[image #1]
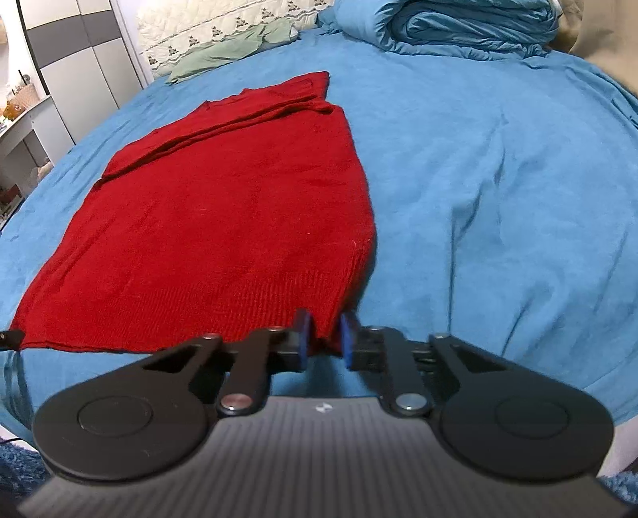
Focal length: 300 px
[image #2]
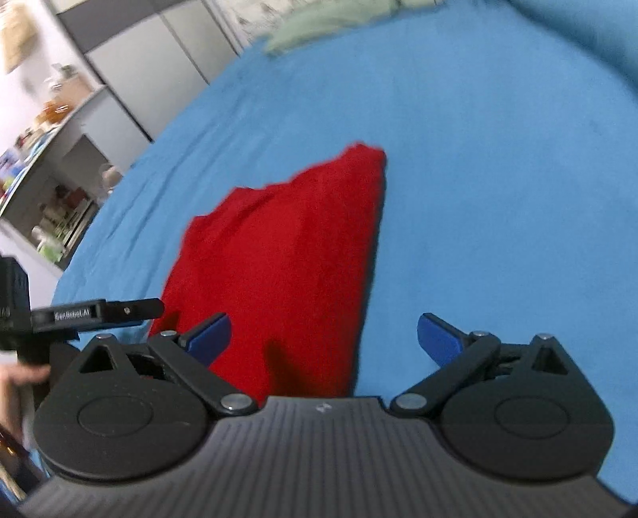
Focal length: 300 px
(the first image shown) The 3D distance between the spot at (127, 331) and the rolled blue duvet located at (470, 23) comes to 31.7 inches.
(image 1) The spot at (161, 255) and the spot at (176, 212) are 2.4 inches apart.
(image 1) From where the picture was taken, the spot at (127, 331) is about 6.8 inches away.
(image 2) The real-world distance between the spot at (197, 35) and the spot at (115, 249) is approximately 56.0 inches.
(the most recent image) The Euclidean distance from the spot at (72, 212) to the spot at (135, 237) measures 33.3 inches.
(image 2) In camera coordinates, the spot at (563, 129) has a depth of 9.2 inches.
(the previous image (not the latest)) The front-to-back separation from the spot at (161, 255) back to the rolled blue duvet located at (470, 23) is 9.2 inches.
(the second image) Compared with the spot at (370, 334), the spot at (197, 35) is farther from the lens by 39.0 inches.
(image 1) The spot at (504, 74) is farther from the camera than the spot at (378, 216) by 8.5 inches.
